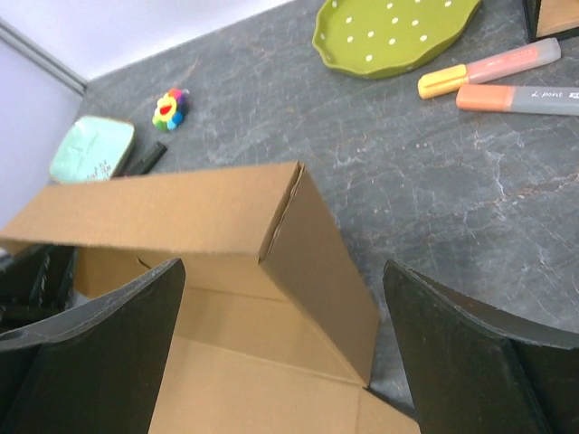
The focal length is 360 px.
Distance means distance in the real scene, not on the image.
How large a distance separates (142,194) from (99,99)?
2.052 ft

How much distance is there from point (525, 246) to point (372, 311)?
5.05 inches

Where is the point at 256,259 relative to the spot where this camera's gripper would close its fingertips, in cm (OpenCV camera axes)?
(-1.2, -0.3, 0.4)

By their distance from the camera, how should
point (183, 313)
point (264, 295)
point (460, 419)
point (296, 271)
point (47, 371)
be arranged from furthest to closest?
point (183, 313) > point (264, 295) > point (296, 271) > point (460, 419) > point (47, 371)

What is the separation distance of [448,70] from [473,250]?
7.00 inches

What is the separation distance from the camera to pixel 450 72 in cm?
34.0

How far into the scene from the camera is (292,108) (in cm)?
44.9

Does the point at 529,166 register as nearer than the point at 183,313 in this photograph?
Yes

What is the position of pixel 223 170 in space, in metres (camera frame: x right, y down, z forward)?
(-0.038, -0.028, 0.206)

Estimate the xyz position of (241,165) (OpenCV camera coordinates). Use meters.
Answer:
(-0.060, -0.068, 0.454)

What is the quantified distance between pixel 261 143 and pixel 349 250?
0.192m

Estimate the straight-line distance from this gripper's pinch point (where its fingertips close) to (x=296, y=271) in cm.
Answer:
2.9

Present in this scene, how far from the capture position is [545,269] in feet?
0.852

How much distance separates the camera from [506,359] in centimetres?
6.7

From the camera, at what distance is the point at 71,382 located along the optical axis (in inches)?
2.85

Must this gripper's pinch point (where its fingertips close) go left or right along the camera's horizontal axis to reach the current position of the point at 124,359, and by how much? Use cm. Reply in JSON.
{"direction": "left", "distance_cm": 4.3}

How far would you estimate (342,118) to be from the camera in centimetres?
40.4

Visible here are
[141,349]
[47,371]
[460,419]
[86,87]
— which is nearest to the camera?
[47,371]

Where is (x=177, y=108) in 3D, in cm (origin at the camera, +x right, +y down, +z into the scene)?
(-17.1, -17.1, 54.7)

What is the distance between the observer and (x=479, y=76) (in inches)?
12.99

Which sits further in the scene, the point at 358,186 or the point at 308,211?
the point at 358,186

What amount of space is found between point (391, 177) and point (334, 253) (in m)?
0.163

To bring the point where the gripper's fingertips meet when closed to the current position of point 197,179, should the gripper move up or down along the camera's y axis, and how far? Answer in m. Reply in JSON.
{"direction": "up", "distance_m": 0.044}

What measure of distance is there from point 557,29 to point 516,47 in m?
0.032

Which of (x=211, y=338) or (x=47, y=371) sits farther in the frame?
(x=211, y=338)

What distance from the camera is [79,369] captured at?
0.246ft

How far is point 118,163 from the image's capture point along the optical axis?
21.80 inches
